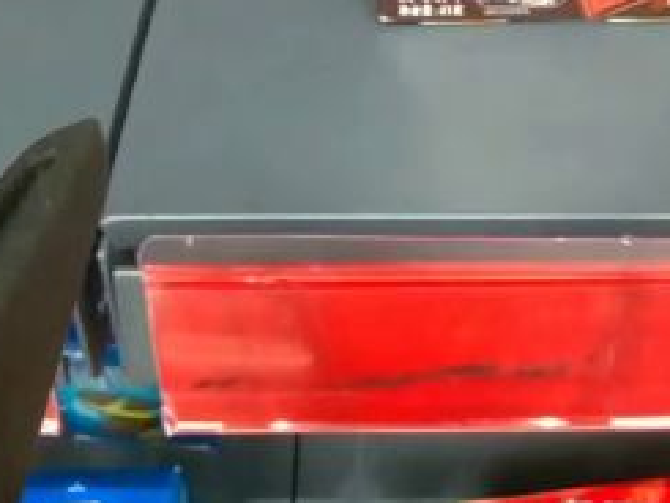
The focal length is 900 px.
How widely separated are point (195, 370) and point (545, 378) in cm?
7.5

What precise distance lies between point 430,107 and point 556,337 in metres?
0.06

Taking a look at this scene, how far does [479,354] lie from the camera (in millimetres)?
190

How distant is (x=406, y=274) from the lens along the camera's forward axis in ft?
0.59

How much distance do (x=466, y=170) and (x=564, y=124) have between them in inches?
1.03

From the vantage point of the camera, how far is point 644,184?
183 mm

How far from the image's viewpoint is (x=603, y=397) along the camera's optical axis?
19.5 cm

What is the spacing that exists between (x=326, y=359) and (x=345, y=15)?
8.5 centimetres

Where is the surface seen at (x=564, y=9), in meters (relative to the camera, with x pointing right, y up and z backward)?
(0.055, 0.058, -0.208)

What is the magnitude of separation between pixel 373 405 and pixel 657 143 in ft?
0.28

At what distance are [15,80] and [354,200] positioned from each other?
89 mm

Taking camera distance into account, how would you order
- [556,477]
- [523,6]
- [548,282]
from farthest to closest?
[556,477] → [523,6] → [548,282]

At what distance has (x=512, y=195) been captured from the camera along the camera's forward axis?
184mm

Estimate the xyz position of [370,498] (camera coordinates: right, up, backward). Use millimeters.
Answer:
(24, -158, -585)

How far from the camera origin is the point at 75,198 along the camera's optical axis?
0.11 m

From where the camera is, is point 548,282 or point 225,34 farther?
point 225,34

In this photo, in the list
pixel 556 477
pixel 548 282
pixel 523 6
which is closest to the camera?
pixel 548 282

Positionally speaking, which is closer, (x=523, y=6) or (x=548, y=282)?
(x=548, y=282)

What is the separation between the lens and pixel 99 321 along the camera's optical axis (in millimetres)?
195

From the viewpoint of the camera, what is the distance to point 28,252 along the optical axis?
0.10m

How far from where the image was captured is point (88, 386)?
205 mm

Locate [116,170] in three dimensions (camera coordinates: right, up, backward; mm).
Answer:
(-46, 17, -194)
